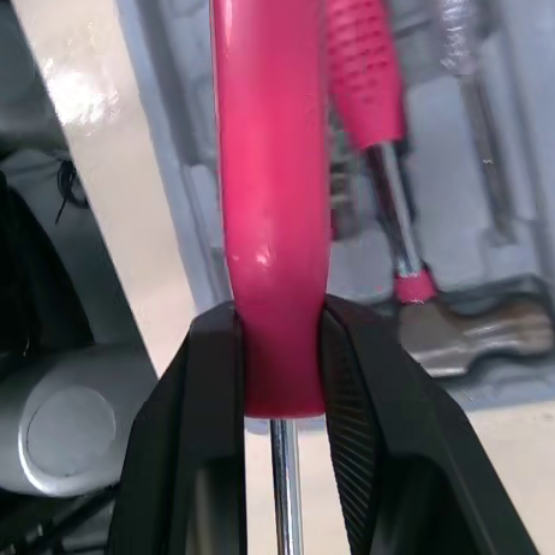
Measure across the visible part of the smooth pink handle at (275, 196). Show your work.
True size ≈ 1.9 cm
Edges: (222, 199), (326, 195)
Size in the image = √((326 − 222)² + (199 − 195)²) = 104 px
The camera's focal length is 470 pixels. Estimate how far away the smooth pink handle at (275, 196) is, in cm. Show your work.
Distance = focal length × true size / size in the image = 470 × 1.9 / 104 = 8.6 cm
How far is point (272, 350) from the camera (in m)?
0.088
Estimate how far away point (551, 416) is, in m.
0.163
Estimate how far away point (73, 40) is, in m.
0.200
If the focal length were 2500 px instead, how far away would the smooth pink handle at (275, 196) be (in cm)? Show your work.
Distance = focal length × true size / size in the image = 2500 × 1.9 / 104 = 45.7 cm
